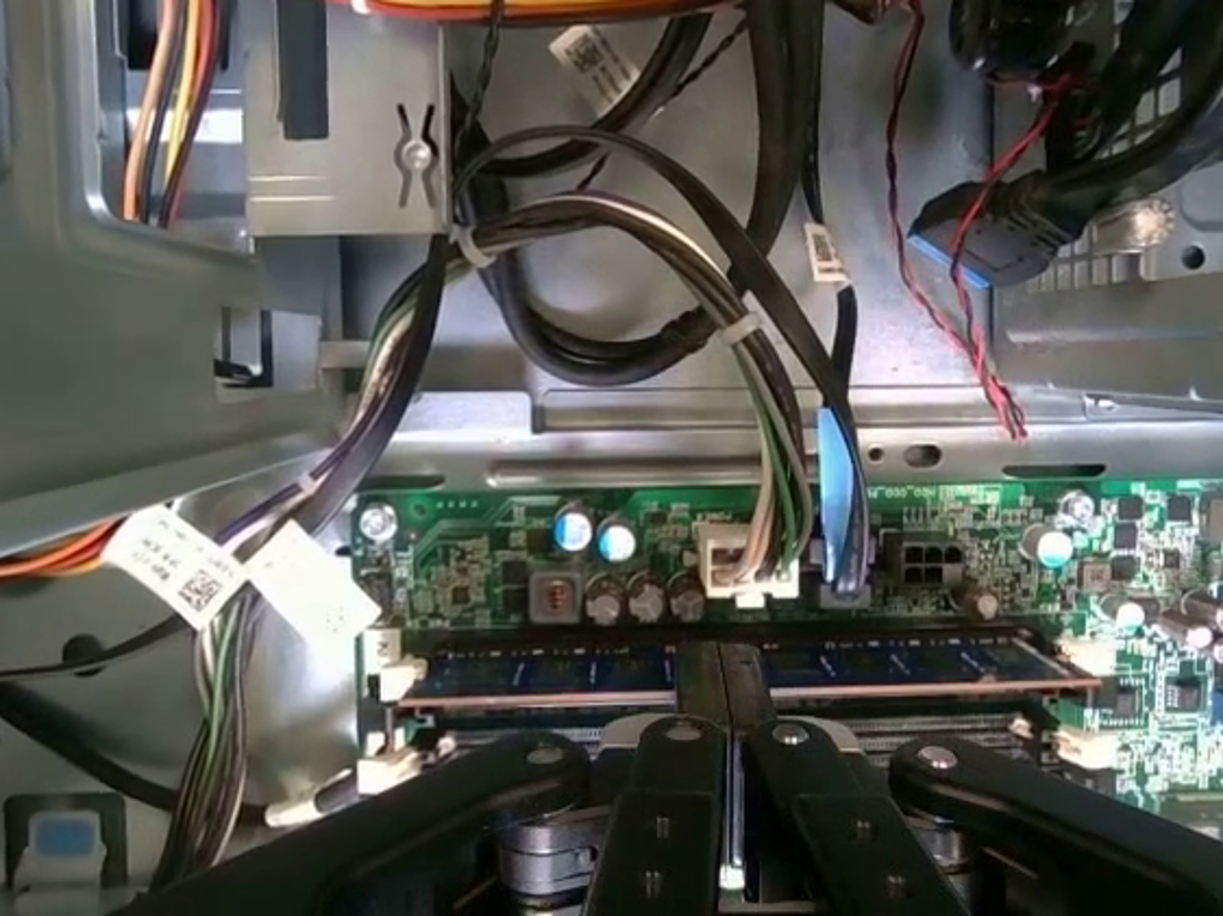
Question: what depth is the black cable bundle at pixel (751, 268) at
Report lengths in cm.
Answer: 16.0 centimetres

